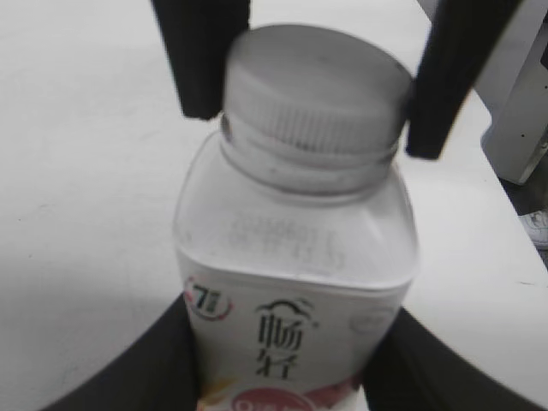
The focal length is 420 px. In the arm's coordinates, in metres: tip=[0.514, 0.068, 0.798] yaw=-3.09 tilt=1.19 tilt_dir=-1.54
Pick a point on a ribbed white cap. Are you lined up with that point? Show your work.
Ribbed white cap: at (318, 94)
Going straight down, the gripper lands at: (283, 315)
Error right in the picture ≈ 0.000 m
Error up in the picture ≈ 0.004 m
Picture right, in the arm's axes = (cos(yaw), sin(yaw)) = (cos(-3.09), sin(-3.09)) = (-0.999, -0.052)
Picture up, in the arm's axes = (-sin(yaw), cos(yaw)) = (0.052, -0.999)
Move = error right × picture right + error up × picture up = 0.000 × (-0.999, -0.052) + 0.004 × (0.052, -0.999) = (0.000, -0.004) m
New position = tip + move = (0.514, 0.068) + (0.000, -0.004) = (0.514, 0.064) m
Distance to move = √(0.000² + (-0.004)²) = 0.004 m
Lined up (within 0.02 m)? 0.004 < 0.02, so yes
